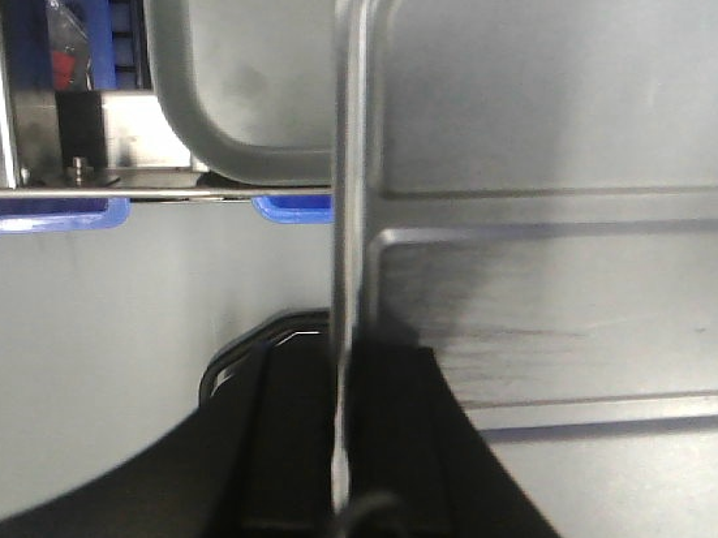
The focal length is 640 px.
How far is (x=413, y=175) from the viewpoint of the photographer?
0.400ft

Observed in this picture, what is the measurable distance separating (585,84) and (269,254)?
34.40 inches

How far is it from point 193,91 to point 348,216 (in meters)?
0.134

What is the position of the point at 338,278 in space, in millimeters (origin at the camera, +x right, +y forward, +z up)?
(-4, 122, -2)

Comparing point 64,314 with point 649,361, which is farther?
point 64,314

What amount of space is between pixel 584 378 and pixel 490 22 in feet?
0.254

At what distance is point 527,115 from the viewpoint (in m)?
0.122

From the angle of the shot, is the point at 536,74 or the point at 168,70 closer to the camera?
the point at 536,74

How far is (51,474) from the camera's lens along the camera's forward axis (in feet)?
2.883

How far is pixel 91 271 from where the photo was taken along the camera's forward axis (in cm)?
93.5

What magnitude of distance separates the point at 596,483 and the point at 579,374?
2.9 centimetres

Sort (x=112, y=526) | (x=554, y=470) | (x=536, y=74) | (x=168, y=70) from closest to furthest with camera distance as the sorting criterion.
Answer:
1. (x=112, y=526)
2. (x=536, y=74)
3. (x=554, y=470)
4. (x=168, y=70)

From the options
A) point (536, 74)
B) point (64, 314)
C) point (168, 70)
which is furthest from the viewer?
point (64, 314)

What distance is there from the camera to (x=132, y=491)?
0.068 metres

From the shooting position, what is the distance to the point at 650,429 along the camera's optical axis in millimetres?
152

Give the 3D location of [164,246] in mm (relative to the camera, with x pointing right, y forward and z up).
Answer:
(-291, 953, 33)

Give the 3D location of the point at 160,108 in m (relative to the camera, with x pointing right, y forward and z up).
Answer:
(-0.070, 0.225, 0.057)

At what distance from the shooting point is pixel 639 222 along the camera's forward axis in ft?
0.446

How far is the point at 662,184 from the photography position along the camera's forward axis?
134mm

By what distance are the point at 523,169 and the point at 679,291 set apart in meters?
0.047

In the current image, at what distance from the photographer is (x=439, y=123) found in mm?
120

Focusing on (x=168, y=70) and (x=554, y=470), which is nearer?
(x=554, y=470)

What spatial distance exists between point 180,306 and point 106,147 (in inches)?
29.41
